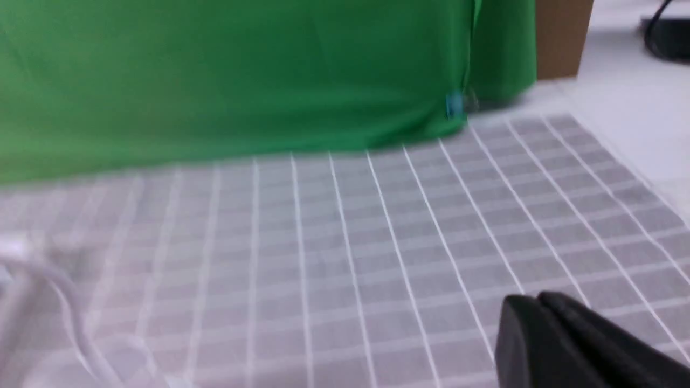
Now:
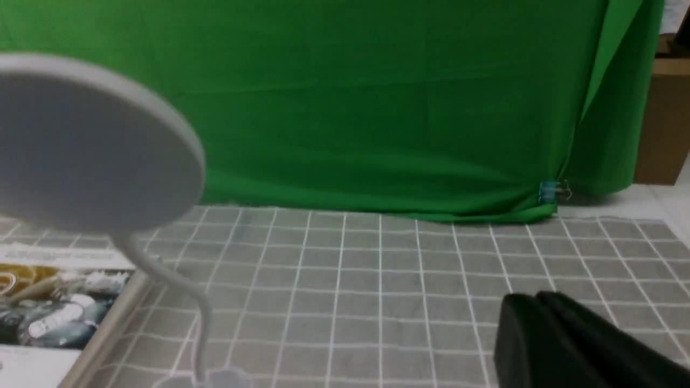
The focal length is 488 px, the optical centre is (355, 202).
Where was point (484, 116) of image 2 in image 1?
[377, 33]
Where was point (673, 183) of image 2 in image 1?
[575, 75]
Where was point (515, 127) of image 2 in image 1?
[410, 41]
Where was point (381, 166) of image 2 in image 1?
[281, 105]
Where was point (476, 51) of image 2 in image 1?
out of view
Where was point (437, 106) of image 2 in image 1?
[326, 29]
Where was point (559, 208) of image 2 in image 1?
[469, 116]
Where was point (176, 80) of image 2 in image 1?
[27, 44]
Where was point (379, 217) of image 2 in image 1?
[291, 160]
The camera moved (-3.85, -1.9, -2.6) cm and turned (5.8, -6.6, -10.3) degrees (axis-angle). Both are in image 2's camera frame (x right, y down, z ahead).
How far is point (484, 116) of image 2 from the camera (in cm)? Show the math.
Same point in image 1: (377, 33)
Lens distortion: small
With the camera's turn undone = (377, 33) rotated by (-5.8, 6.6, 10.3) degrees = (457, 96)
Disparity in x = 457 - 484 = -27 px
Pixels from centre = 457 - 355 = 102 px
Depth = (focal length * move right - pixels from centre * move ahead) / disparity = (488 * (-3.85) - 102 * (-2.6)) / (-27) = (-1878.8 - (-265.2)) / (-27) = -1613.6 / (-27) = 59.8 cm
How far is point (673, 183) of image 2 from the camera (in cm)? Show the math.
Same point in image 1: (575, 75)
Lens distortion: small
With the camera's turn undone = (575, 75) rotated by (-5.8, 6.6, 10.3) degrees = (658, 168)
Disparity in x = 658 - 673 = -15 px
Pixels from centre = 658 - 355 = 303 px
Depth = (focal length * move right - pixels from centre * move ahead) / disparity = (488 * (-3.85) - 303 * (-2.6)) / (-15) = (-1878.8 - (-787.8)) / (-15) = -1091 / (-15) = 72.7 cm
